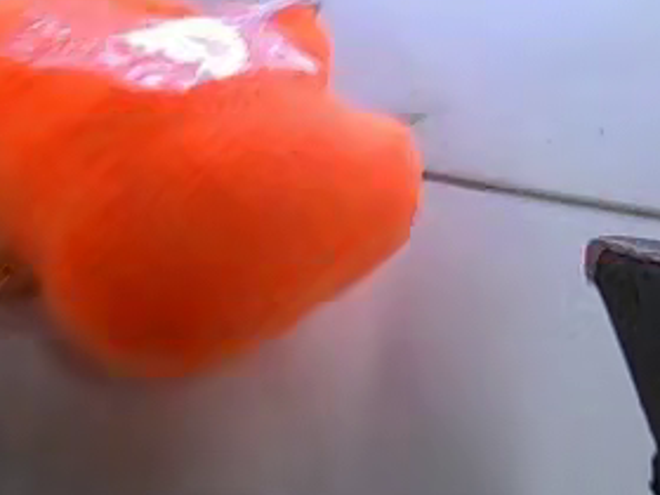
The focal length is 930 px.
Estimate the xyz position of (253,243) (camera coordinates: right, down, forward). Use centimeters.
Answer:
(-1.0, 0.0, 12.5)

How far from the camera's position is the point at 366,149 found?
0.448 feet

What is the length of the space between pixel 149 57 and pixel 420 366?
0.064 meters

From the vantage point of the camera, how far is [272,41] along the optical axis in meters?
0.140

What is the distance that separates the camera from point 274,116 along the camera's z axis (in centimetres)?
13.1

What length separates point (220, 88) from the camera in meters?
0.129

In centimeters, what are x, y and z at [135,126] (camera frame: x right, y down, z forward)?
(-2.7, -1.7, 12.5)

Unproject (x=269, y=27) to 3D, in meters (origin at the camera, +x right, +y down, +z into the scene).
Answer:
(-0.009, -0.034, 0.144)

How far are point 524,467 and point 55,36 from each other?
9.2cm

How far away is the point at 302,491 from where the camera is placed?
0.437 feet

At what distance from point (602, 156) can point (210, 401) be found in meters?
0.097

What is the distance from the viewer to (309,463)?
0.446 feet

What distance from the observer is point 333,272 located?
13.6cm

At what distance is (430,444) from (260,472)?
26mm

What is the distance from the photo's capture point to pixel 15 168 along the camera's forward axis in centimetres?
12.2

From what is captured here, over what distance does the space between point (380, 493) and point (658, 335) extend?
0.054m

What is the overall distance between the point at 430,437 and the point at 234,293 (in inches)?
1.53

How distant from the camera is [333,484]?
13.5 cm
